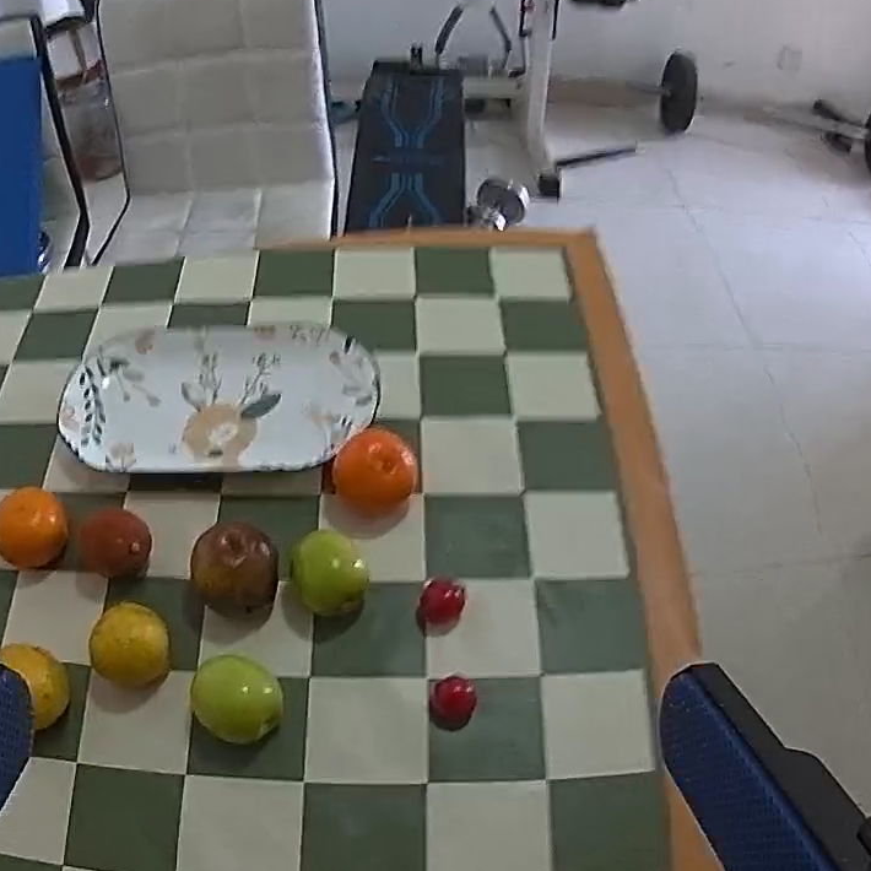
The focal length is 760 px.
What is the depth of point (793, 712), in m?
1.133
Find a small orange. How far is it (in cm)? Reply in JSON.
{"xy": [27, 524], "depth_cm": 54.8}
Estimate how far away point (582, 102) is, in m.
2.346
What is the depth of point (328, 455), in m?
0.609
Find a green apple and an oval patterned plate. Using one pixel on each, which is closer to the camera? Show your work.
Green apple: at (238, 701), depth: about 46.7 cm
Oval patterned plate: at (279, 396), depth: about 65.7 cm
Comparison: 46.7 < 65.7
Closer: green apple
